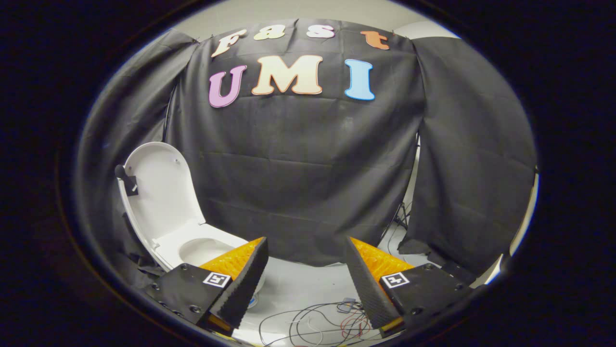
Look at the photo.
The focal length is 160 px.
Q: How far does the black cloth wall @ <308, 183> sit from the seat @ <211, 241>?
A: 53.0 centimeters
Q: distance from camera to the seat @ <211, 241>?
A: 43.8 centimeters
Q: How far is pixel <332, 225> located from pixel <411, 256>?
A: 59.4 centimeters
